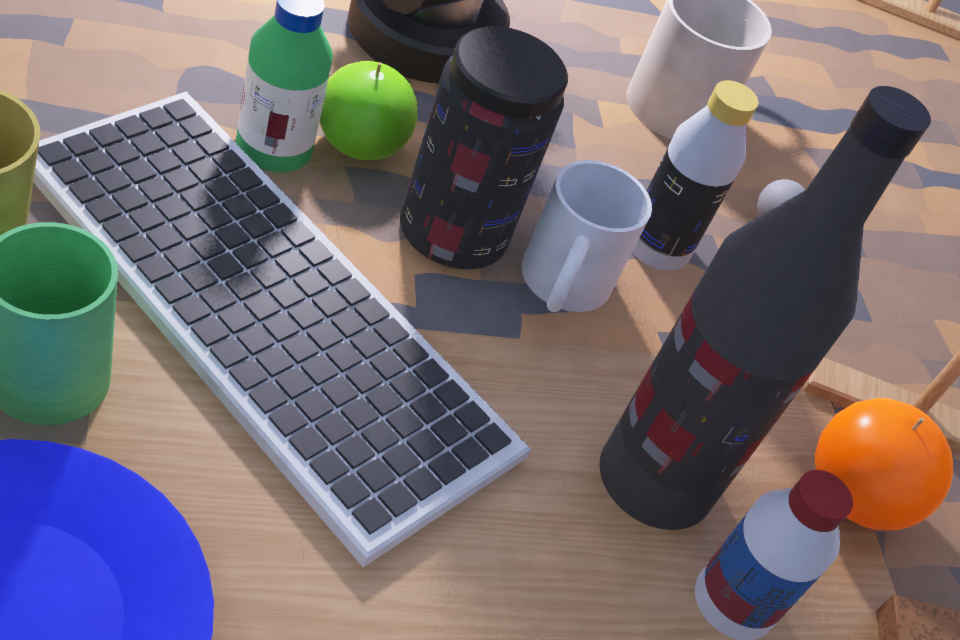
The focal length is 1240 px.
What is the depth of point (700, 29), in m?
1.02
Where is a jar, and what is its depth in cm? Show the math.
Position in the image: (483, 146)
Edge pixels: (449, 266), (520, 31)
Span in the image = √((520 − 449)² + (266 − 31)²) = 245 px
True span ≈ 16.1 cm
Distance from the camera = focal length × true span ÷ span in the image = 1240 × 16.1 ÷ 245 = 81.5 cm
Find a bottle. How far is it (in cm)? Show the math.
Position in the image: (696, 176)
Edge pixels: (650, 265), (741, 84)
Span in the image = √((741 − 650)² + (265 − 84)²) = 203 px
True span ≈ 14.7 cm
Distance from the camera = focal length × true span ÷ span in the image = 1240 × 14.7 ÷ 203 = 89.8 cm
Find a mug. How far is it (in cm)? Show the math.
Position in the image: (584, 239)
Edge pixels: (540, 217), (627, 260)
Span in the image = √((627 − 540)² + (260 − 217)²) = 97 px
True span ≈ 6.4 cm
Distance from the camera = focal length × true span ÷ span in the image = 1240 × 6.4 ÷ 97 = 81.8 cm
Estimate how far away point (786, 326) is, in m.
0.61
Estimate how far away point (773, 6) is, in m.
1.18
